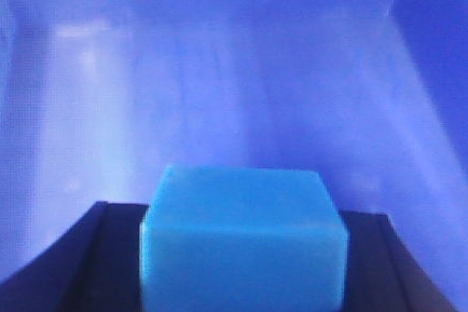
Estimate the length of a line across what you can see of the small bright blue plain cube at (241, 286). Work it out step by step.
Actual span ≈ 3.2 cm
Opposite edges: (143, 285), (342, 289)
Apparent span = sqrt((342 - 143)^2 + (289 - 285)^2) = 199 px
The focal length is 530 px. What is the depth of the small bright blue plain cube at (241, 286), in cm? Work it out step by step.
Depth = focal length * actual span / apparent span = 530 * 3.2 / 199 = 8.5 cm
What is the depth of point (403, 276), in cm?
8.9
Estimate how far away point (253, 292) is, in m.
0.09
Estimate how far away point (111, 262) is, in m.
0.09
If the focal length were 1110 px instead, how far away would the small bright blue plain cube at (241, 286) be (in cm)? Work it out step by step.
Depth = focal length * actual span / apparent span = 1110 * 3.2 / 199 = 17.8 cm
